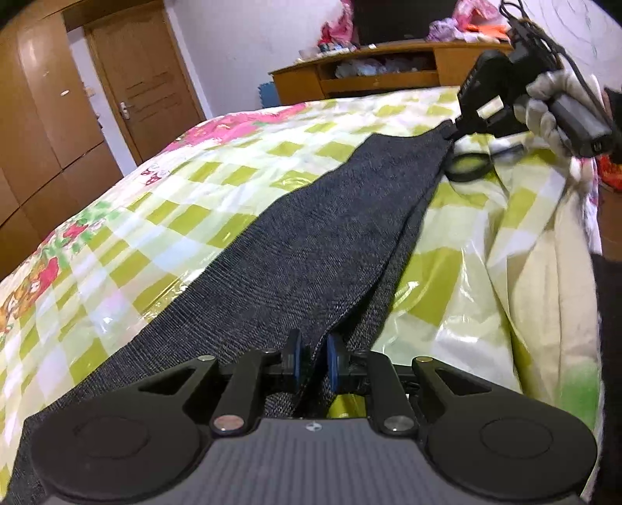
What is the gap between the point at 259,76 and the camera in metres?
2.00

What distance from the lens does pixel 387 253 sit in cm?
20.6

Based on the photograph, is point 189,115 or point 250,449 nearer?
point 250,449

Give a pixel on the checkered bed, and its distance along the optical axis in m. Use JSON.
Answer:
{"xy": [163, 202], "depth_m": 0.479}

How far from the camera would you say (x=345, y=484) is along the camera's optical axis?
4.2 cm

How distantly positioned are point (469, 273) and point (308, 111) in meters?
0.76

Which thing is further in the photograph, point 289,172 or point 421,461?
point 289,172

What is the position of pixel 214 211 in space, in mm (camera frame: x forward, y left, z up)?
(378, 135, 77)

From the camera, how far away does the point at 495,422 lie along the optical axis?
0.05 meters

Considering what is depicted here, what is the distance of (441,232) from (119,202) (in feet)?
2.42

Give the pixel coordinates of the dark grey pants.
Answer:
[296, 249]

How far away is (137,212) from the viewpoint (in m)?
0.48

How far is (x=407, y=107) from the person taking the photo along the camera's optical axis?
1.743 feet

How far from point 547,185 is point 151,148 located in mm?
3011

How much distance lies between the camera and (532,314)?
0.434ft

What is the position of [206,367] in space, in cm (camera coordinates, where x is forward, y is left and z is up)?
(8.5, 3.4, -3.2)

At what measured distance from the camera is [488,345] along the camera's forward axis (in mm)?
146

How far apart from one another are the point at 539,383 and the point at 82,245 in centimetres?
71.1

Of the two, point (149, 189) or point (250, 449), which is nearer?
point (250, 449)

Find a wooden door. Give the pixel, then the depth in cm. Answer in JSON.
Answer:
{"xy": [144, 78], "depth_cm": 200.3}
